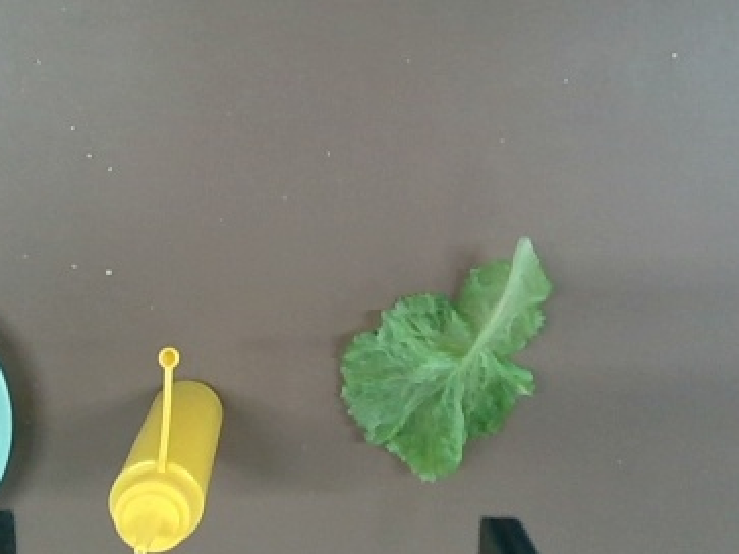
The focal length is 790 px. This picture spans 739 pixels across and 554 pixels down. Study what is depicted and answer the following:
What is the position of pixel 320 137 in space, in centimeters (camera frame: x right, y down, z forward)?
(-3.2, -9.1, 50.9)

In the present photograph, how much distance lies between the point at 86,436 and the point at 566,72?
40.2 centimetres

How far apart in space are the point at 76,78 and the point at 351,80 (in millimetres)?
176

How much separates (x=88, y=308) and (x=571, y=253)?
324 millimetres

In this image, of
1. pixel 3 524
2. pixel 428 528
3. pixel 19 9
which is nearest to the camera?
pixel 3 524

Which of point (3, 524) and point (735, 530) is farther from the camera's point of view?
point (735, 530)

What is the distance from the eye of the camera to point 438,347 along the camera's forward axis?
0.526 meters

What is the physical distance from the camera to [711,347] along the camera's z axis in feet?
1.842

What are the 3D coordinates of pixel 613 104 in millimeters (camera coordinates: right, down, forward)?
(159, -113, 526)

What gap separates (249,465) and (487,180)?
252 mm

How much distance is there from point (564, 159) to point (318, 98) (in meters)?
0.167

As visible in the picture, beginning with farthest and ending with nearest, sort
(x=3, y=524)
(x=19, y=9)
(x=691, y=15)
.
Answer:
(x=691, y=15) → (x=19, y=9) → (x=3, y=524)

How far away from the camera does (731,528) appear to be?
1.924 feet

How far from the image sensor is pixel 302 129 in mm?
506

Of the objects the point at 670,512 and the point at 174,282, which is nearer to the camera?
the point at 174,282

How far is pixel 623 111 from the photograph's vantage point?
1.728ft

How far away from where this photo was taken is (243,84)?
0.498 meters

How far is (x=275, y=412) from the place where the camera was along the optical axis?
538mm

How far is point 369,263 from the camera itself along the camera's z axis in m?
0.527

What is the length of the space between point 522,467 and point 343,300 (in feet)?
0.569

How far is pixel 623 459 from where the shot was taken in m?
0.569

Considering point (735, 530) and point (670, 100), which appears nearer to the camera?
point (670, 100)

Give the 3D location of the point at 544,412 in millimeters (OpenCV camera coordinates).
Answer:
(119, 93, 557)
